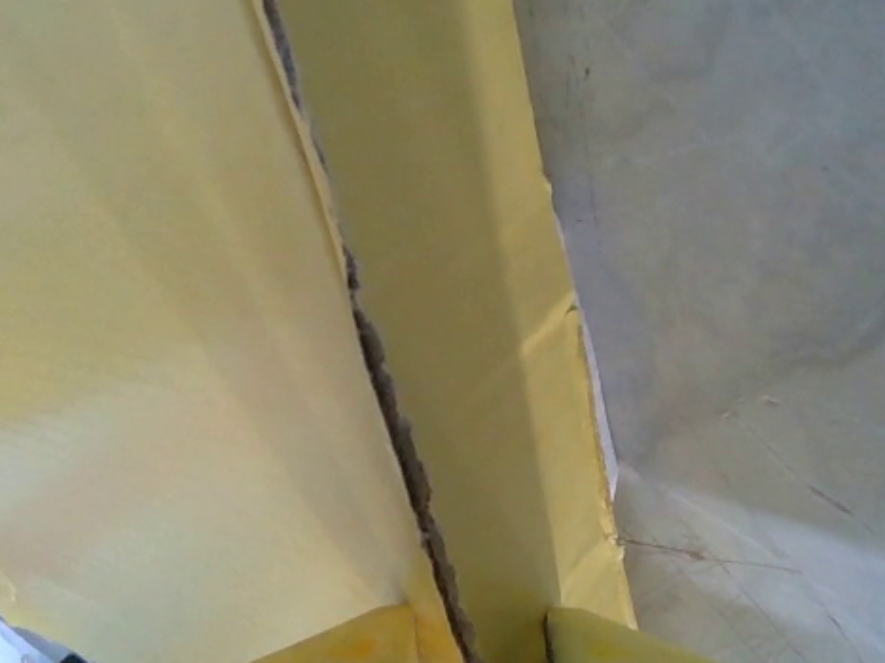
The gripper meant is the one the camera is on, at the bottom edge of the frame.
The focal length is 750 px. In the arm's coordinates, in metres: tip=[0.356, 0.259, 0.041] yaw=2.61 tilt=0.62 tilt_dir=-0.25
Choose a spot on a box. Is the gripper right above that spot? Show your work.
Box: at (120, 288)
Spot straight below the gripper: (480, 647)
Error right in the image ≈ -0.079 m
Error up in the image ≈ 0.022 m
Image right, in the arm's axes = (cos(yaw), sin(yaw)) = (cos(2.61), sin(2.61)) = (-0.862, 0.507)
Image up, in the arm's axes = (-sin(yaw), cos(yaw)) = (-0.507, -0.862)
Move = error right × image right + error up × image up = -0.079 × (-0.862, 0.507) + 0.022 × (-0.507, -0.862) = (0.057, -0.059) m
Goal = tip + move = (0.356, 0.259) + (0.057, -0.059) = (0.413, 0.200) m
Distance to move = √(0.057² + (-0.059)²) = 0.082 m
Lined up (within 0.02 m)? 0.082 ≥ 0.02, so no
